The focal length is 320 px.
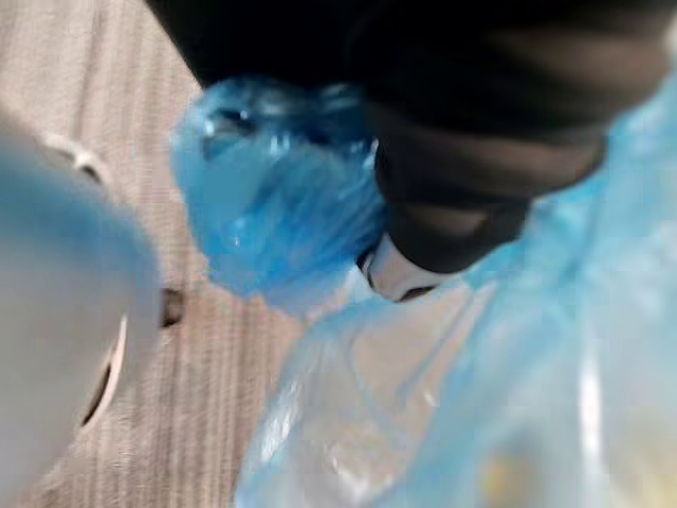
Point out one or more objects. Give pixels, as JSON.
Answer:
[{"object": "bag", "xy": [424, 402]}]

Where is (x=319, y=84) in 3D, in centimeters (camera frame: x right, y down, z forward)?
(-0.6, -3.6, 6.5)

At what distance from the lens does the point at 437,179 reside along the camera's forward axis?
0.059 m

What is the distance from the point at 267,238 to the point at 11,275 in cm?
11.6

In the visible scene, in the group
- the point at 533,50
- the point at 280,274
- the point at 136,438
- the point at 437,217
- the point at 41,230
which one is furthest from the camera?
the point at 136,438

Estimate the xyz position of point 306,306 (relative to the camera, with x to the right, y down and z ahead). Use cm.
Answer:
(-1.7, 1.7, 12.7)

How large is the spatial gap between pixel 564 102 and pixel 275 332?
56.8cm

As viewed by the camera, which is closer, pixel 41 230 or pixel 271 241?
pixel 271 241

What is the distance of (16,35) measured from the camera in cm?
44.6

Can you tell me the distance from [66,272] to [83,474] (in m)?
0.463

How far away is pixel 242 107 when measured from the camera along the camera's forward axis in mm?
69

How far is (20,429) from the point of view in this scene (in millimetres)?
141

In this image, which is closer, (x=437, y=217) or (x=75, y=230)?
(x=437, y=217)

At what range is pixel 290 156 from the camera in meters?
0.075

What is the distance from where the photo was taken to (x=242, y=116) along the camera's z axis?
7.0 centimetres

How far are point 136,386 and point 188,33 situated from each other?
0.546 metres

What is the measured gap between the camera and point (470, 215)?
0.064 m

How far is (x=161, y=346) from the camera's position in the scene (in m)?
0.489
